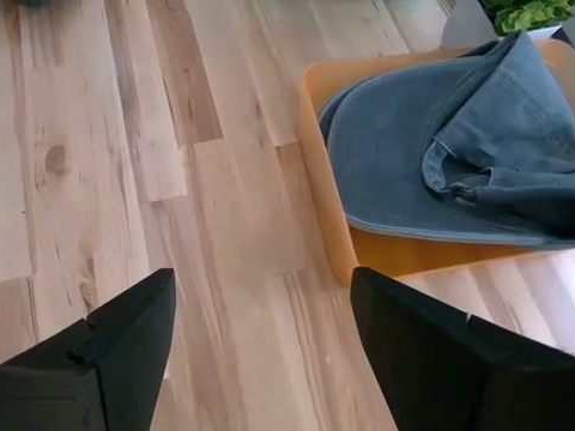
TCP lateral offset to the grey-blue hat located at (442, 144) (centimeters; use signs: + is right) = 16
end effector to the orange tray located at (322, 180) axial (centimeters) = 21
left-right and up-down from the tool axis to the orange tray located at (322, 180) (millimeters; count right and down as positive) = 60, 28
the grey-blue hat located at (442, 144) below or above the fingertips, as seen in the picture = above
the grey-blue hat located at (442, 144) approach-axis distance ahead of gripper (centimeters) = 22
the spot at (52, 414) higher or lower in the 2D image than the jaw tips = lower
